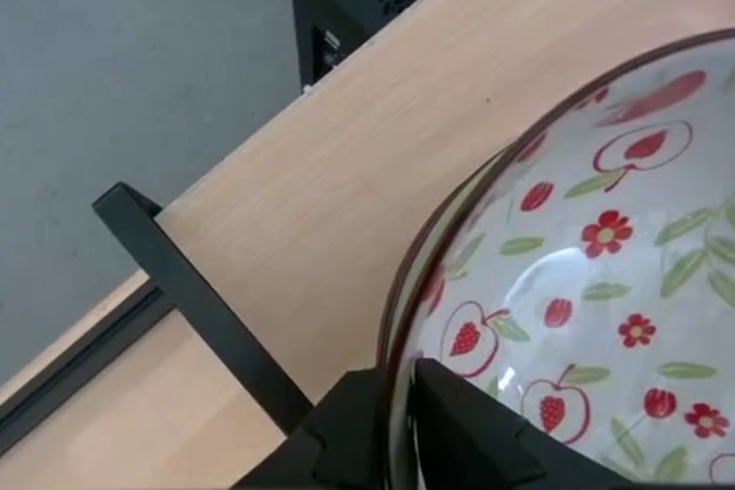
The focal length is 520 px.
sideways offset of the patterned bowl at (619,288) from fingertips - 5.6 centimetres right.
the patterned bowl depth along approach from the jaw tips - 2.0 centimetres.
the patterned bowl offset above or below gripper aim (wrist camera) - 1.3 centimetres up.
